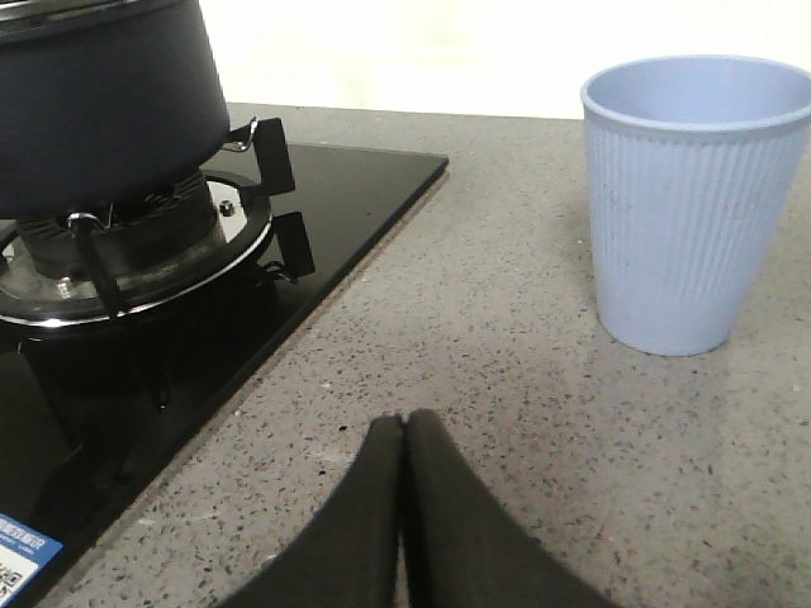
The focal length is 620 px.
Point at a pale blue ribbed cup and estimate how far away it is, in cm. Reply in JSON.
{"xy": [697, 138], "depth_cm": 19.9}
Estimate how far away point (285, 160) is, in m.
0.40
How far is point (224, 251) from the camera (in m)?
0.36
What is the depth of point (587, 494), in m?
0.22
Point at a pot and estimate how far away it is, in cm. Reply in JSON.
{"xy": [114, 104], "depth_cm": 28.7}
